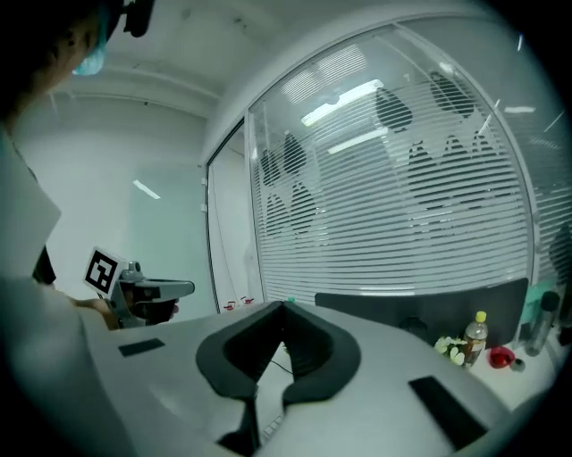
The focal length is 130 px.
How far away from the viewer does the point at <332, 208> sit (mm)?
538 millimeters
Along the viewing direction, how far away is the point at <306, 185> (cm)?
62.5 centimeters
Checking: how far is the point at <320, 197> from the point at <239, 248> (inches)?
61.6 inches
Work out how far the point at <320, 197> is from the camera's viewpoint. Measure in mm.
576 millimeters
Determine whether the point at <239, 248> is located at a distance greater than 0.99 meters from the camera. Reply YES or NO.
YES
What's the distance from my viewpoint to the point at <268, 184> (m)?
0.782 meters
